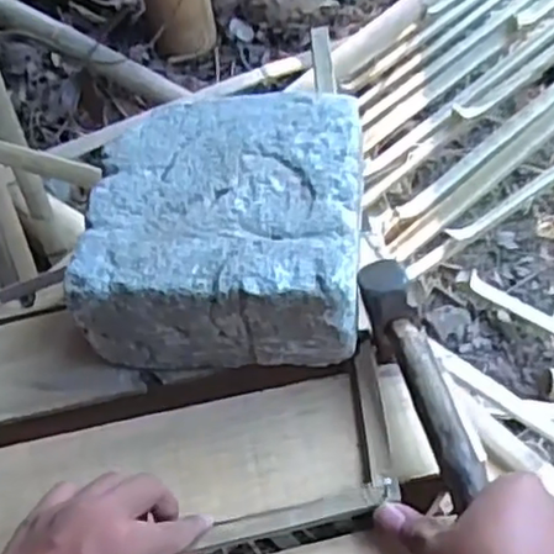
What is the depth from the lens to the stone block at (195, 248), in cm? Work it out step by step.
Opposite edges: (65, 270), (358, 270)
Physical span across the view ≈ 21.7 cm
Apparent span = 358 - 65 = 293 px
Focal length ≈ 800 px
Distance = focal length · physical span / apparent span = 800 · 21.7 / 293 = 59.2 cm
